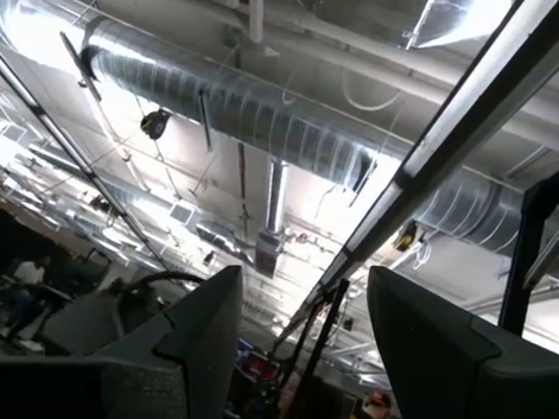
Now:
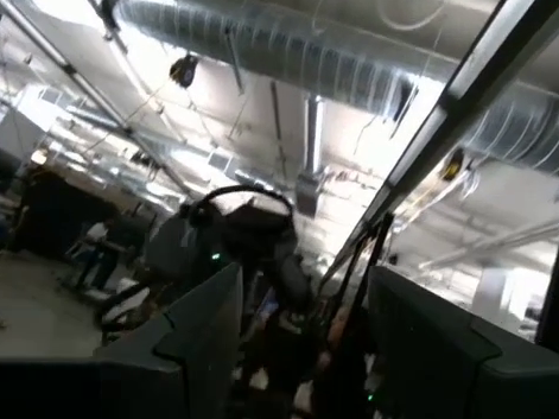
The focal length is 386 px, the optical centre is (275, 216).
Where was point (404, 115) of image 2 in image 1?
[362, 186]
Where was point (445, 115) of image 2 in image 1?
[400, 190]
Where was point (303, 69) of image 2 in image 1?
[271, 135]
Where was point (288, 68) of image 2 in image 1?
[257, 132]
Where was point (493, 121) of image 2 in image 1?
[442, 199]
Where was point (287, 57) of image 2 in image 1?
[257, 122]
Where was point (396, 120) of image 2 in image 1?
[356, 190]
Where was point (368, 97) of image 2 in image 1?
[330, 167]
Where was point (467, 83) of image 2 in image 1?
[419, 164]
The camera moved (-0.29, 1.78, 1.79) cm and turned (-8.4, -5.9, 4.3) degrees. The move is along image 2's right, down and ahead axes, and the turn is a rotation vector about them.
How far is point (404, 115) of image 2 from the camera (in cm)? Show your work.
Same point in image 1: (362, 186)
Lens distortion: small
With the camera's turn undone = (362, 186) rotated by (8.4, 5.9, -4.3) degrees = (403, 118)
Shift in y = 118 - 115 = 3 px, too small to triangulate
Estimated depth ≈ 260.9 cm
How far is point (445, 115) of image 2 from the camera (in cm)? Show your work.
Same point in image 1: (400, 190)
Lens distortion: small
With the camera's turn undone = (400, 190) rotated by (8.4, 5.9, -4.3) degrees = (444, 118)
Shift in y = 118 - 115 = 3 px, too small to triangulate
Estimated depth ≈ 189.6 cm
